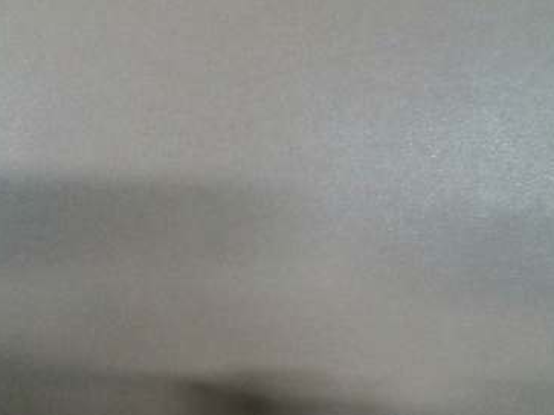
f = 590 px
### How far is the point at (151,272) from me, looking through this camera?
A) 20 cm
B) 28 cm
A

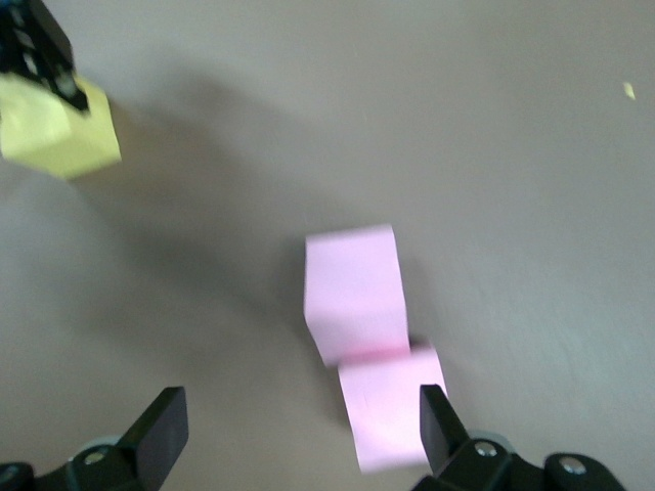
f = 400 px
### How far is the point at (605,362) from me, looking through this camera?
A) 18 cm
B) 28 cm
B

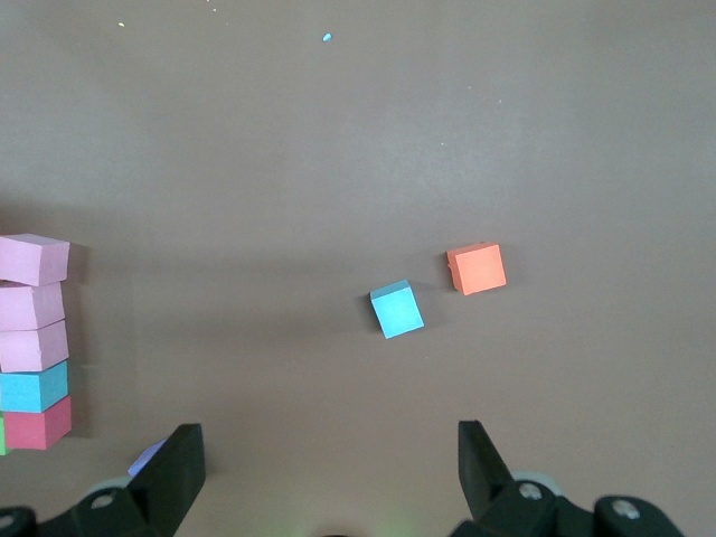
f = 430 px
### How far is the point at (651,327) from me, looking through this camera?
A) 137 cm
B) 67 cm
B

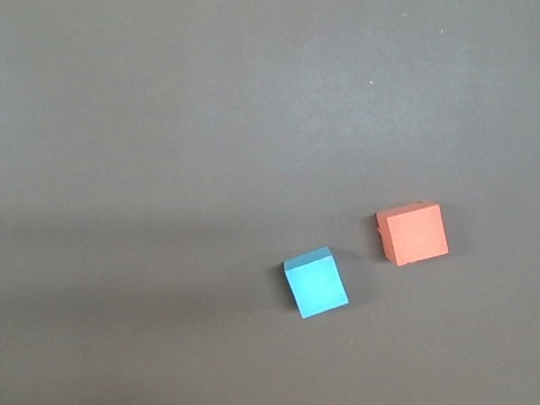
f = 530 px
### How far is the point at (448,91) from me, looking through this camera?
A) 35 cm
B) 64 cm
B

